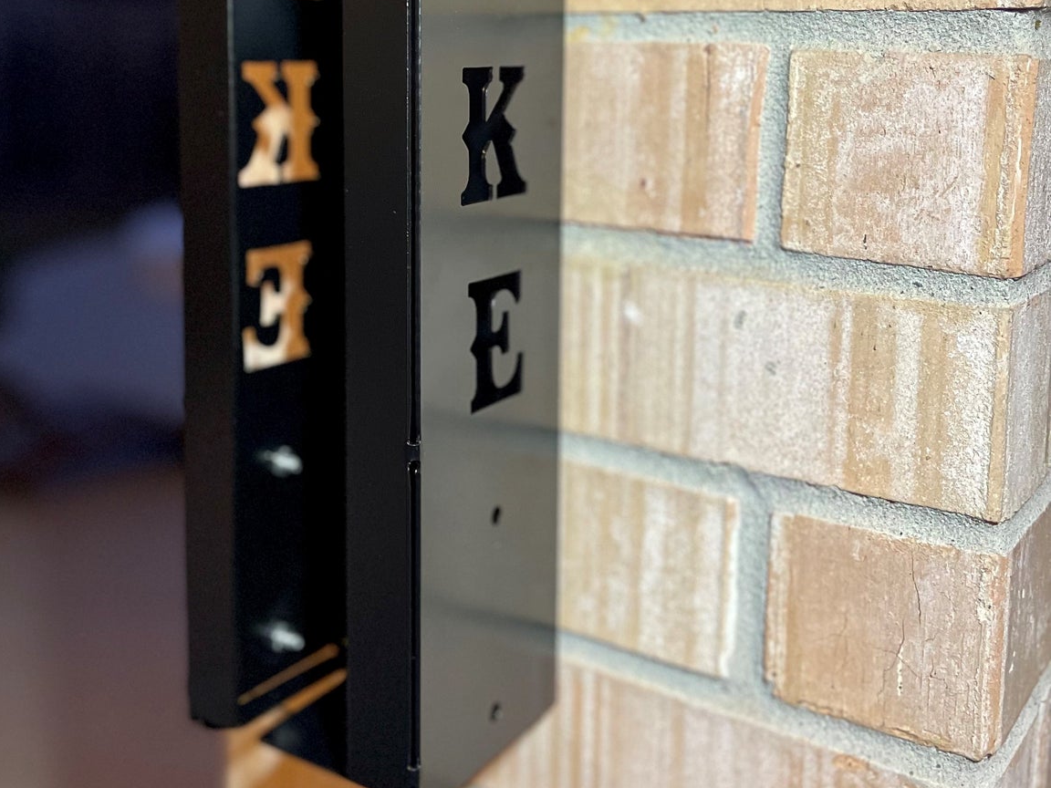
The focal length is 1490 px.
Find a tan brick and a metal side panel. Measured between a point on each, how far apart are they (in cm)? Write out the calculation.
Tan brick: pixel (893, 630), depth ≈ 45.3 cm
Metal side panel: pixel (457, 141), depth ≈ 43.7 cm
Offset across the image ≈ 20.0 cm
Depth offset = 45.3 − 43.7 = 1.6 cm
Distance = √(offset across the image² + depth offset²) = √(20.0² + 1.6²) = 20.1 cm
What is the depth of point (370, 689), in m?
0.44
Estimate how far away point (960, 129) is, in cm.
42.9
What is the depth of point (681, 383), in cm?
49.4
